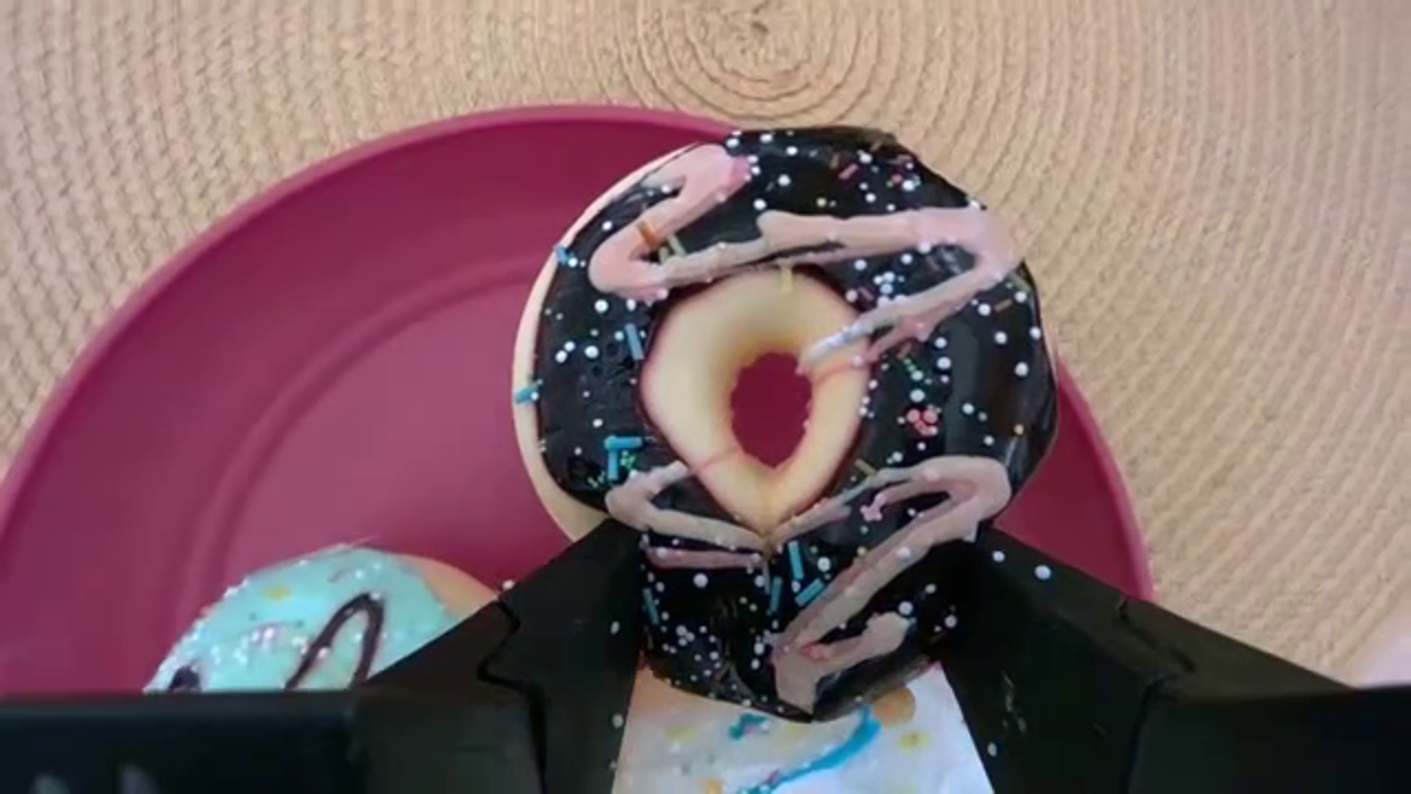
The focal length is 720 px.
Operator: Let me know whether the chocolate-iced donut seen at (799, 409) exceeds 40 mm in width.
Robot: Yes.
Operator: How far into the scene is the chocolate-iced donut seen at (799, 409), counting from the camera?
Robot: 3.9 in or so.
